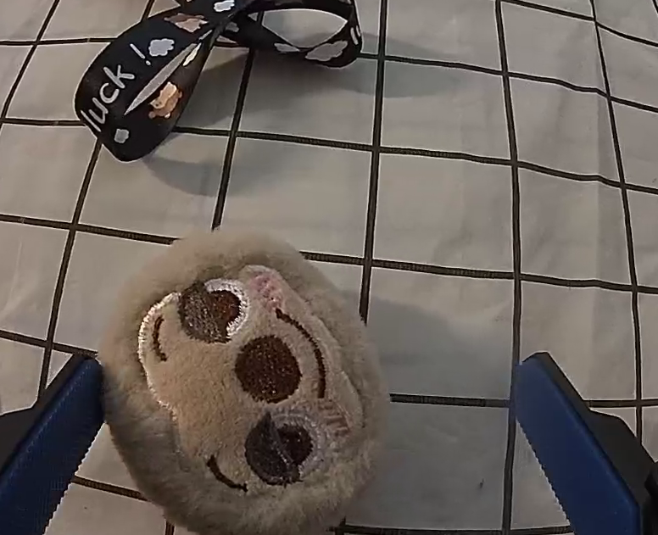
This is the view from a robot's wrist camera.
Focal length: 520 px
Prompt: What is the depth value of the fuzzy round sloth plush at (x=245, y=387)?
Response: 0.105 m

Prompt: At what distance from the camera does the point at (x=648, y=326) appear?
Response: 0.152 m

Prompt: Tell me if the point at (x=69, y=374) is nearer to the camera than 0.16 m.
Response: yes

Prompt: Distance of the point at (x=275, y=300) from the lens?
Response: 0.112 m

Prompt: Tell me how far it is between the point at (x=69, y=374) and the fuzzy round sloth plush at (x=245, y=387).
Response: 0.037 m

Prompt: Let me know the depth of the point at (x=84, y=151).
Response: 0.163 m

Prompt: The point at (x=483, y=19) closer than 0.31 m to the lens?
Response: yes

Prompt: Judging from the image, how far is the point at (x=483, y=19) from the point at (x=648, y=326)?
Response: 0.131 m

